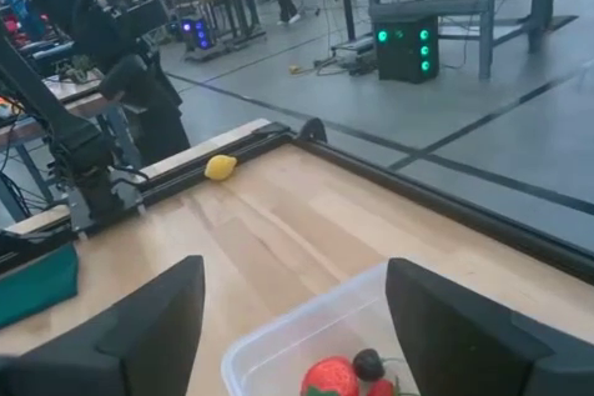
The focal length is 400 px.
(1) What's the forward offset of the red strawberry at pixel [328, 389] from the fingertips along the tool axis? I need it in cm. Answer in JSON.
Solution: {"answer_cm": 14.2}
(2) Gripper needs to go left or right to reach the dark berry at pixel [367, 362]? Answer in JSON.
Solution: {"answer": "right"}
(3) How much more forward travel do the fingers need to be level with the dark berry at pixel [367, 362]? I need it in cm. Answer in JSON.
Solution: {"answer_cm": 17.6}
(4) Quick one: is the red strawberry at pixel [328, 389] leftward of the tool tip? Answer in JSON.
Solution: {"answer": false}
